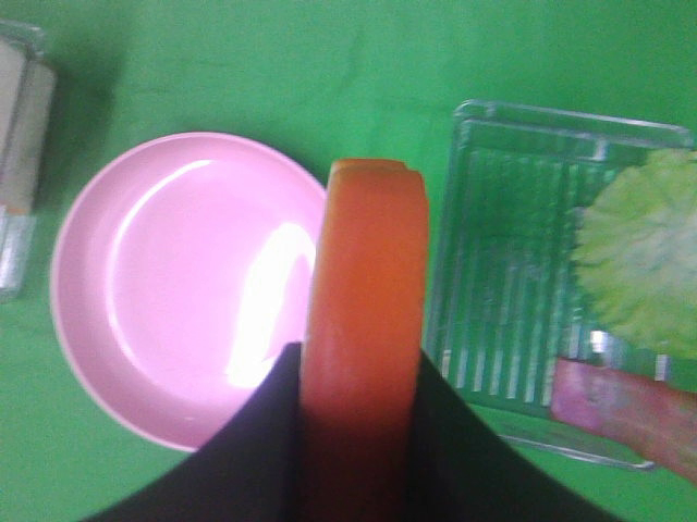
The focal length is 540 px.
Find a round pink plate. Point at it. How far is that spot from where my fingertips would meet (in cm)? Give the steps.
Where the fingertips would meet: pixel (349, 383), depth ≈ 12.0 cm
Round pink plate: pixel (185, 252), depth ≈ 37.8 cm
Forward = object depth - fingertip depth = 37.8 - 12.0 = 25.8 cm
Right of the fingertips ≈ -11.3 cm
Down from the fingertips ≈ -2.4 cm
Total distance = sqrt(forward^2 + right^2 + down^2) = sqrt(25.8^2 + (-11.3)^2 + (-2.4)^2) = 28.3 cm
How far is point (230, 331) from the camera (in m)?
0.372
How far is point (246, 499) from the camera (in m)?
0.064
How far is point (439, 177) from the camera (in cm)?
36.8
